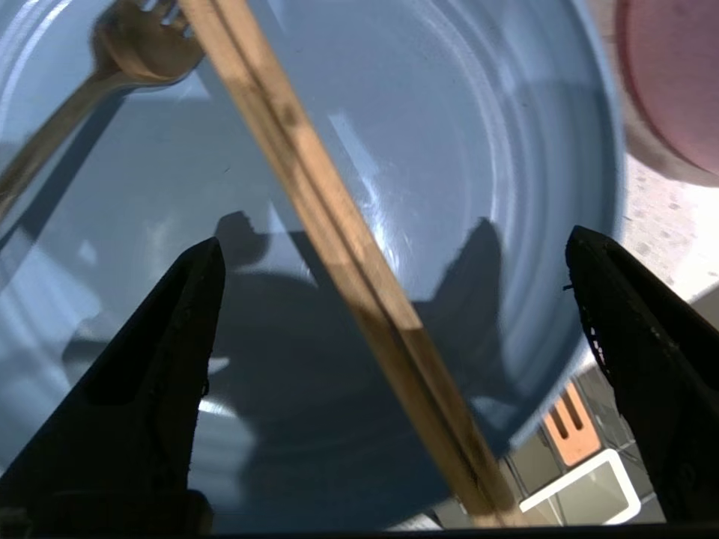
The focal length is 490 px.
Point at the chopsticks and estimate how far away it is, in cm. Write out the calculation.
Position in the image: (340, 247)
Endpoints: (328, 274), (378, 246)
Span in pixels = sqrt((378 - 328)^2 + (274 - 246)^2) = 57 px
Real span: about 1.6 cm
Distance = focal length * real span / span in pixels = 490 * 1.6 / 57 = 13.8 cm
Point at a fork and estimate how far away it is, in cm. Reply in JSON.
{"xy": [34, 158], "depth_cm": 14.7}
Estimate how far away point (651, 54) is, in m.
0.151
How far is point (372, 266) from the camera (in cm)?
14.0
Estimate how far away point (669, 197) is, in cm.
18.8
